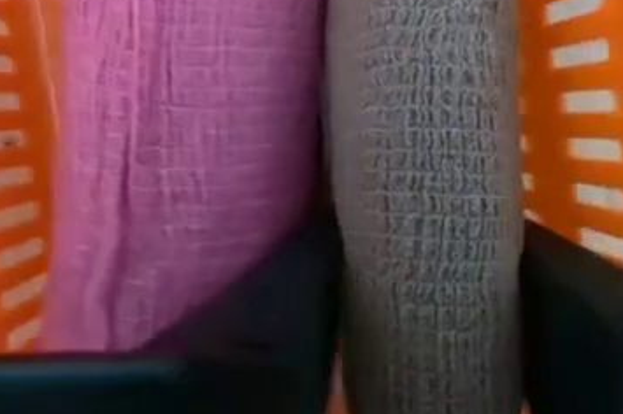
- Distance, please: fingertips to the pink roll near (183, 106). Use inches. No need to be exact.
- 2 in.
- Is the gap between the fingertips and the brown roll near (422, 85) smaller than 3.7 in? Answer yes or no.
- Yes.
